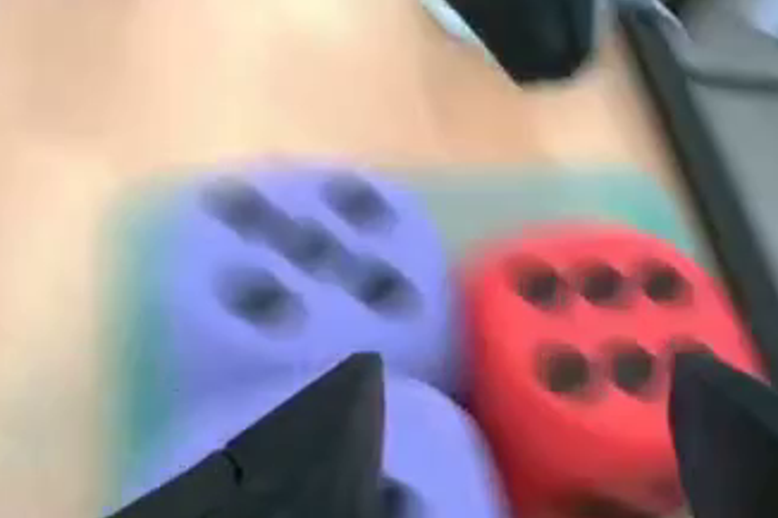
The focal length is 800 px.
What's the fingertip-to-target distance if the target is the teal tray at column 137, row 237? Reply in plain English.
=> 0.244 metres from the fingertips.
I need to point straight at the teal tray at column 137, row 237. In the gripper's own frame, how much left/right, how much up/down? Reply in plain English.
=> It's 0.133 metres left and 0.044 metres down in the gripper's frame.
